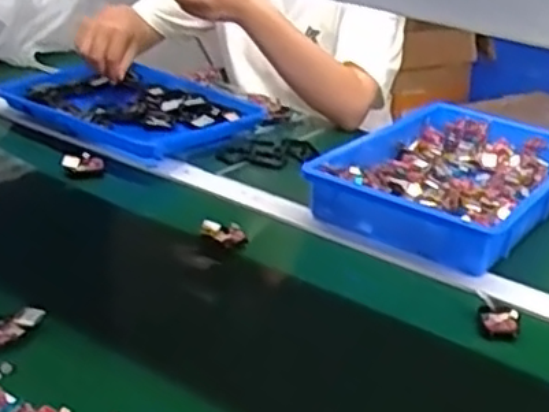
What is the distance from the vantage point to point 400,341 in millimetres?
1225

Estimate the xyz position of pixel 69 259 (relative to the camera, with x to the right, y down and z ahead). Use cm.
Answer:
(-40.6, 10.6, 170.1)

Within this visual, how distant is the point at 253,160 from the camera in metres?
1.083

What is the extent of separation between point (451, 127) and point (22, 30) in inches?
25.94

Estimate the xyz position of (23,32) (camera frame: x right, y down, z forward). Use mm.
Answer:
(-377, -262, 1305)

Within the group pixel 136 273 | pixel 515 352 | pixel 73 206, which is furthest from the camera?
pixel 136 273

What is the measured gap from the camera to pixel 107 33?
117.0 centimetres

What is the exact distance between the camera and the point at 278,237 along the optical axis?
141.3cm

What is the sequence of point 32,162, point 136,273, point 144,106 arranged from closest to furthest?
point 144,106 → point 32,162 → point 136,273

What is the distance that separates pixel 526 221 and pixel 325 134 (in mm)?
402

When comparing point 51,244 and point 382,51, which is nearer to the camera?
point 382,51

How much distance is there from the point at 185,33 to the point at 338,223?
2.276 feet

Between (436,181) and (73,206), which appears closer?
(436,181)

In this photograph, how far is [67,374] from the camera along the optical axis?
0.758 meters

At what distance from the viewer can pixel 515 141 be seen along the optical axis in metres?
1.114

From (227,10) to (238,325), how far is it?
22.59 inches

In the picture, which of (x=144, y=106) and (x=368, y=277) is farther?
(x=144, y=106)

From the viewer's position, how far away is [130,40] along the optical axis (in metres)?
1.195

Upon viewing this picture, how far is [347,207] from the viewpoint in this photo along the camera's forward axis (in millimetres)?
921

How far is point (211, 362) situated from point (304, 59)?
583 millimetres

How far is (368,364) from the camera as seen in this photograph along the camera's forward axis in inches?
48.68

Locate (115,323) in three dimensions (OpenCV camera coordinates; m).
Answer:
(-0.352, 0.262, 1.897)

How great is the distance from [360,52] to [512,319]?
1.874 ft
